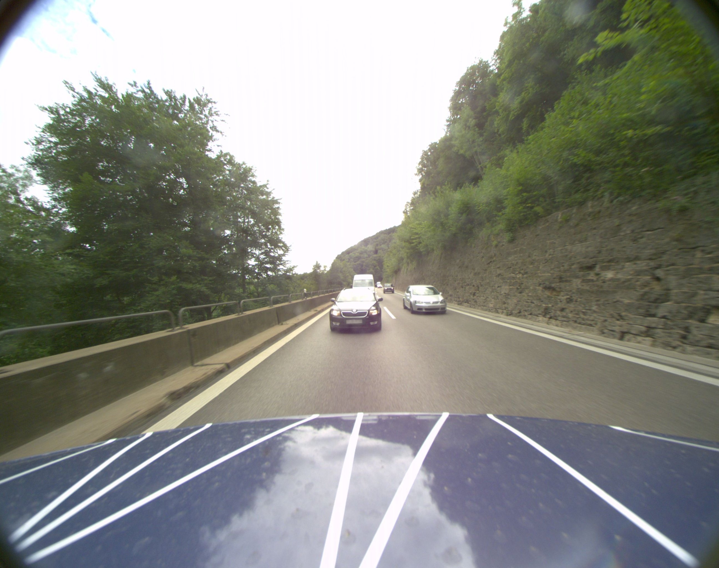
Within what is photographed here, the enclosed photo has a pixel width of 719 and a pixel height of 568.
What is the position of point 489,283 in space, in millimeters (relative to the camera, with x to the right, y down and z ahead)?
(6444, -195, 12651)

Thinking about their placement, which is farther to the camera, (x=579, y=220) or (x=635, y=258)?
(x=579, y=220)

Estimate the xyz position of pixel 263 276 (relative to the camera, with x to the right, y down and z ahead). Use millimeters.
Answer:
(-9873, -1005, 25575)

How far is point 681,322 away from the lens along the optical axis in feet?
15.8

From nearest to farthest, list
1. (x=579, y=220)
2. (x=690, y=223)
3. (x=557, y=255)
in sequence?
(x=690, y=223) → (x=579, y=220) → (x=557, y=255)

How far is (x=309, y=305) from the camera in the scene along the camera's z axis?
1537 cm

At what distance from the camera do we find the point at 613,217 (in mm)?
6721

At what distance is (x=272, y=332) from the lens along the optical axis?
880 centimetres

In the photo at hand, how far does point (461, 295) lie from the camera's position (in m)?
16.0

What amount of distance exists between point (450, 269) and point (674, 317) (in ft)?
47.6

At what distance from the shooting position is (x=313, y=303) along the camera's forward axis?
1648cm

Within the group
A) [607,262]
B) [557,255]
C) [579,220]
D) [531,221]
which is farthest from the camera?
[531,221]

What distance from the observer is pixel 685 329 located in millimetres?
4761

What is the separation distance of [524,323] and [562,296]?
1574 mm

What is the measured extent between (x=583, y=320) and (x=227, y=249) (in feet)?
112

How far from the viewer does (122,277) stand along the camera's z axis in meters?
15.4

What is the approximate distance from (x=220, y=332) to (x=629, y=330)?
9.37 m

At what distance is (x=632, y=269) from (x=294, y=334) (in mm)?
9425

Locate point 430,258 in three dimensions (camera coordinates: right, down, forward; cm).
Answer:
(739, -296, 2692)

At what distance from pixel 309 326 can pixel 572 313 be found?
9024 mm

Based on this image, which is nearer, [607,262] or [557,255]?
[607,262]

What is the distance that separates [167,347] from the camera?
4.32m
